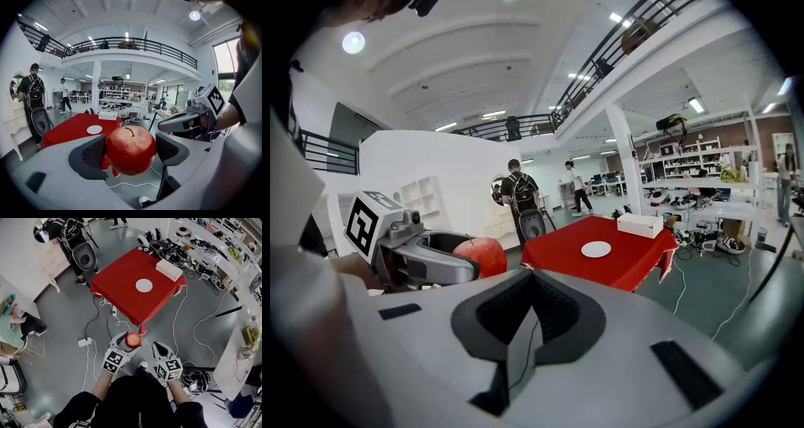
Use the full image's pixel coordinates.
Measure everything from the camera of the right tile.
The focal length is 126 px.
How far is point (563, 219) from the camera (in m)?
3.81
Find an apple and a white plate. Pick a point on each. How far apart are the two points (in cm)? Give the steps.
Apple: at (480, 255), depth ≈ 14.3 cm
White plate: at (596, 249), depth ≈ 61.3 cm
Offset across the image ≈ 41.3 cm
Depth offset = 61.3 − 14.3 = 47.0 cm
Straight-line distance = √(offset across the image² + depth offset²) = √(41.3² + 47.0²) = 62.6 cm
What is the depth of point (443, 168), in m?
2.04
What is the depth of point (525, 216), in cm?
168.7
